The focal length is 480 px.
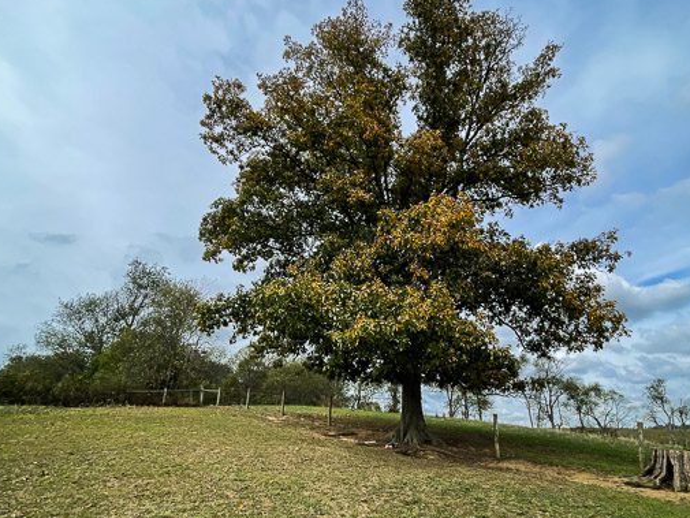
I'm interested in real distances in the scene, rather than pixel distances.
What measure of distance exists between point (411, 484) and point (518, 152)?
12.9 m

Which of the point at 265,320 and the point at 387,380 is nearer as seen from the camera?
the point at 265,320

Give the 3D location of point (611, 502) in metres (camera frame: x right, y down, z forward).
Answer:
(5.71, 5.20, 9.70)

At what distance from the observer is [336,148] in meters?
17.7

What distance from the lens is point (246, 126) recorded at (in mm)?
18856

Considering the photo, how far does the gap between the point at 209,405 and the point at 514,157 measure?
2682cm

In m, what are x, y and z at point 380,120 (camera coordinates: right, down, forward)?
(1.34, -5.01, 17.61)

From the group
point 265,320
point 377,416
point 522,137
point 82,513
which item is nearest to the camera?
point 82,513

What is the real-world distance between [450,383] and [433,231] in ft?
24.8

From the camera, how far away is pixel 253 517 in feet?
24.7

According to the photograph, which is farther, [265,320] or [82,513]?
[265,320]

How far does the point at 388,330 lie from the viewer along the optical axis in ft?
40.4

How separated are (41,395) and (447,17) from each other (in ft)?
86.6

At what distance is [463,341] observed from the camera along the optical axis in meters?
13.1

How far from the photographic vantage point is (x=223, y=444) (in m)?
14.1

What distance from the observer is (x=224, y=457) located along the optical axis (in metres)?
12.2

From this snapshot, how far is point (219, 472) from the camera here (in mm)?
10500

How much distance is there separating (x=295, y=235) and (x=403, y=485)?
36.4ft

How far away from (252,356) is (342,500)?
12147 mm

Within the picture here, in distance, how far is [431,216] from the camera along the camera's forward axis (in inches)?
556

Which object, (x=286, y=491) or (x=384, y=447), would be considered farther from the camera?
(x=384, y=447)

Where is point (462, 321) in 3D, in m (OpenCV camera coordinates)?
(3.32, 1.76, 13.21)

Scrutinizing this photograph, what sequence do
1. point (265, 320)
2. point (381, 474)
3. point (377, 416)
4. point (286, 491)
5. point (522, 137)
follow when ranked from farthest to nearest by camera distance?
point (377, 416) → point (522, 137) → point (265, 320) → point (381, 474) → point (286, 491)
